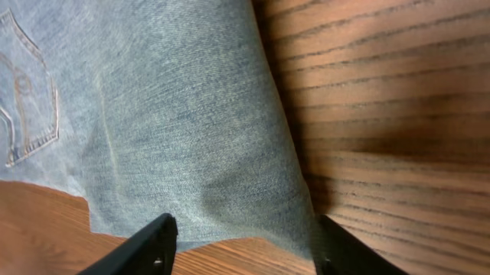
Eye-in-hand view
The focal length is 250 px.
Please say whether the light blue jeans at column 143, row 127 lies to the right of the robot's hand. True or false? False.
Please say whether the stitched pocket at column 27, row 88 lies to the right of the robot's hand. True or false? False.
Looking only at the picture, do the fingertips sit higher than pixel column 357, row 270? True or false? True.
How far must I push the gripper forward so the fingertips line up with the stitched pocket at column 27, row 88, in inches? 6.8 in forward.
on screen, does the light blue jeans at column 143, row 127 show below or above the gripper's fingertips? The light blue jeans at column 143, row 127 appears above the gripper's fingertips in the photo.
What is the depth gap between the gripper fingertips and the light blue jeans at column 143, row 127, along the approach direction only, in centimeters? About 6.5 cm along the axis.
